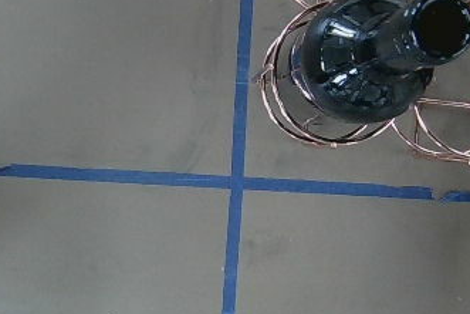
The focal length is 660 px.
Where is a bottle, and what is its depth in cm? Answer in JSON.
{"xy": [369, 51], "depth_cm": 31.4}
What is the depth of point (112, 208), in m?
0.508
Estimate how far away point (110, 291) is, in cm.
51.1
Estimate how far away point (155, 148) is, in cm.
50.7
